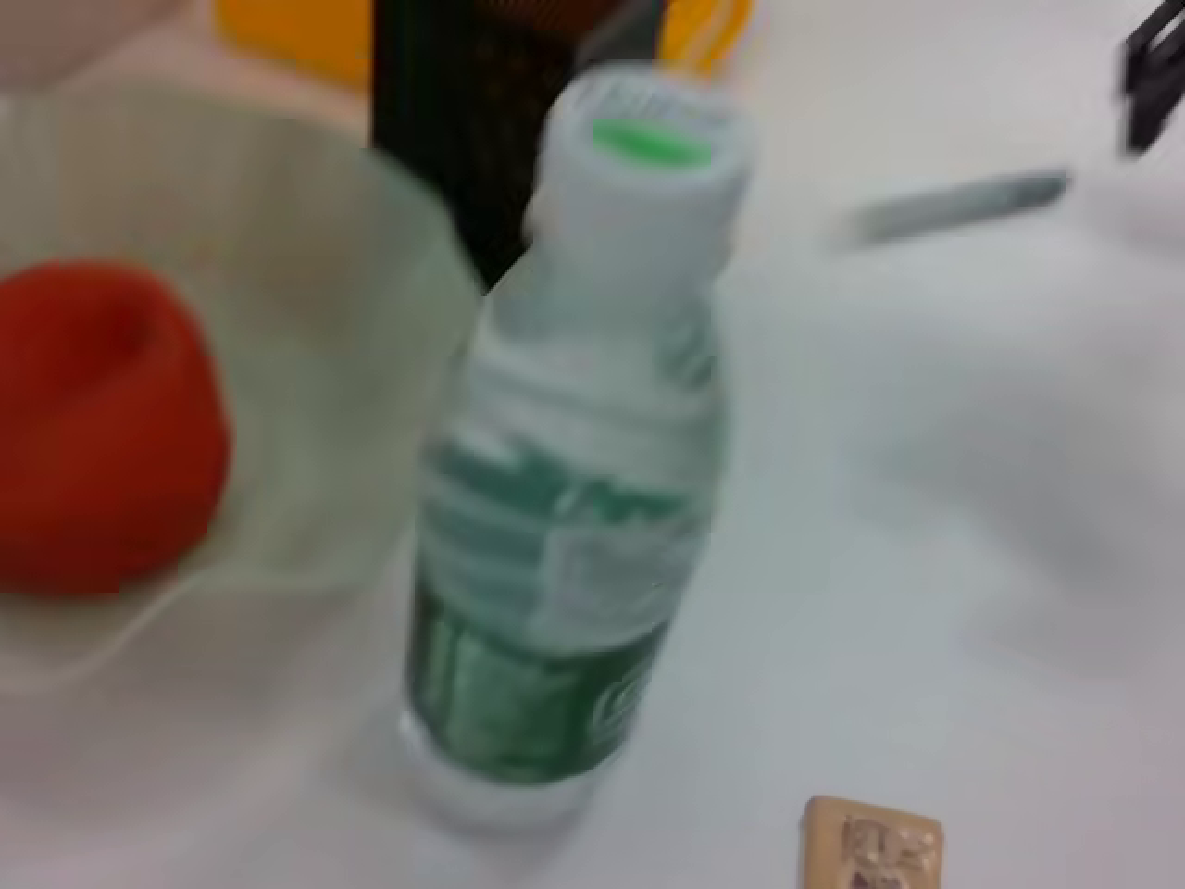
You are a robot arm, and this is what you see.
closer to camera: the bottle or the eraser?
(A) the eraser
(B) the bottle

(B) the bottle

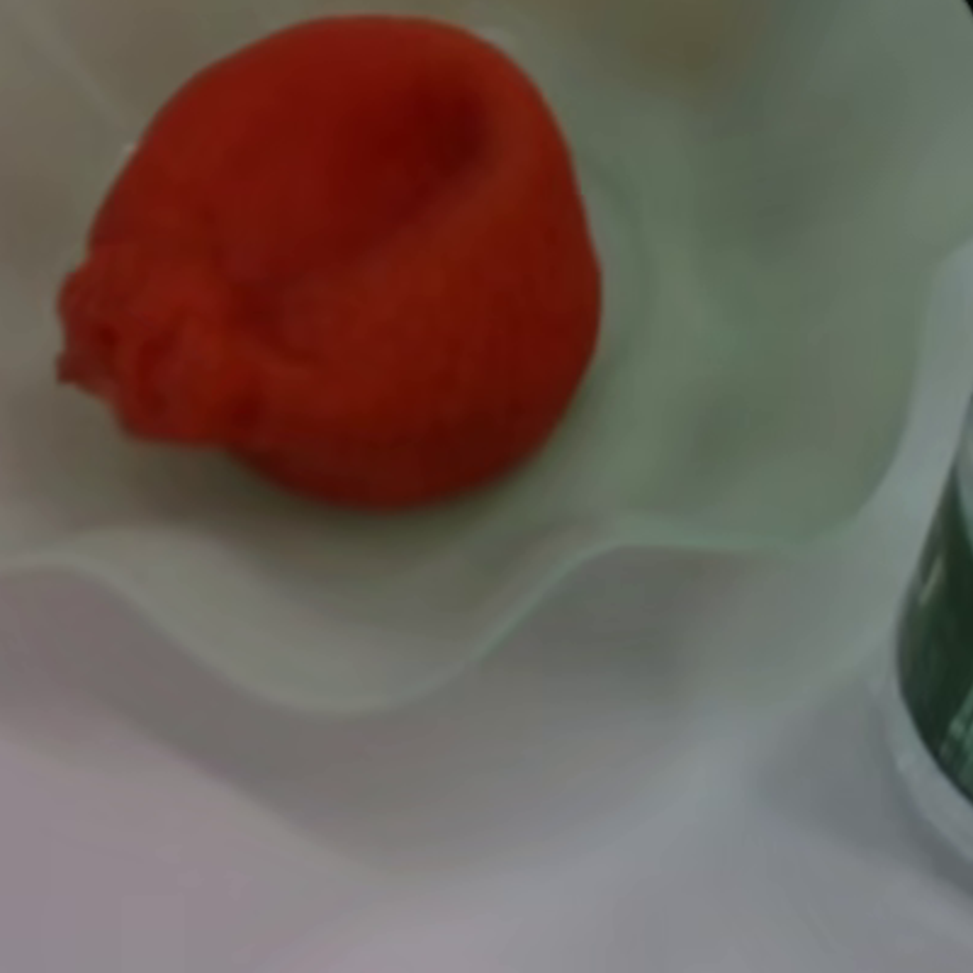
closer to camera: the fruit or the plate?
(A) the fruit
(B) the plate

(A) the fruit

